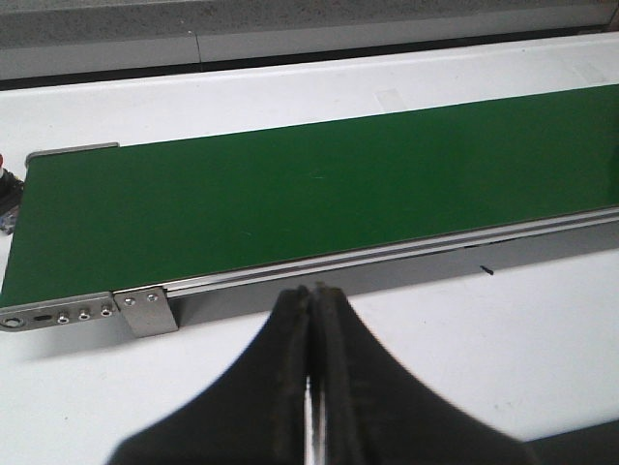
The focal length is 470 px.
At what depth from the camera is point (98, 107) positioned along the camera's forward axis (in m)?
0.562

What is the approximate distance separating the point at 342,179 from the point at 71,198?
224mm

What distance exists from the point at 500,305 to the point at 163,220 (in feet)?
0.962

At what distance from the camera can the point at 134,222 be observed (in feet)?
1.228

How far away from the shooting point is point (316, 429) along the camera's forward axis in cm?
10.0

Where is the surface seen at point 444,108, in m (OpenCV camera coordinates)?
(0.133, -0.102, 0.472)

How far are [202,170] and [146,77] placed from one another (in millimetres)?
257

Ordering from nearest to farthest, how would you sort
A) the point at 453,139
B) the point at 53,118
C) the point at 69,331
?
the point at 69,331 → the point at 453,139 → the point at 53,118

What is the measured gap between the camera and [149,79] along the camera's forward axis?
0.599m

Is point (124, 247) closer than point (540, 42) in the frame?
Yes

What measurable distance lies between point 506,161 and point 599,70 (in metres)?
0.333

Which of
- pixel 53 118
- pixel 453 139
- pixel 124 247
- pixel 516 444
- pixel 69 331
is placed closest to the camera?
pixel 516 444

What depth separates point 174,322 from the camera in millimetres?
378

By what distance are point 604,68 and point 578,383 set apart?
46.0 cm

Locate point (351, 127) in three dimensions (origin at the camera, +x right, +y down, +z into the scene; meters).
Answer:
(0.039, -0.080, 0.453)

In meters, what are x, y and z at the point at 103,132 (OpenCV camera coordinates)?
(-0.233, -0.088, 0.537)

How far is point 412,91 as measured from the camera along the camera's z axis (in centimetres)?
60.1

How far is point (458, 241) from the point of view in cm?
38.1

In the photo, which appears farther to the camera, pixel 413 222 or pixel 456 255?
pixel 456 255

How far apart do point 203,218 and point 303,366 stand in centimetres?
30.5

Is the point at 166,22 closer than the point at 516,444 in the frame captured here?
No

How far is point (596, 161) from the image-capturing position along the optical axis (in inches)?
16.82

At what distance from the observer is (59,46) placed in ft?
1.807
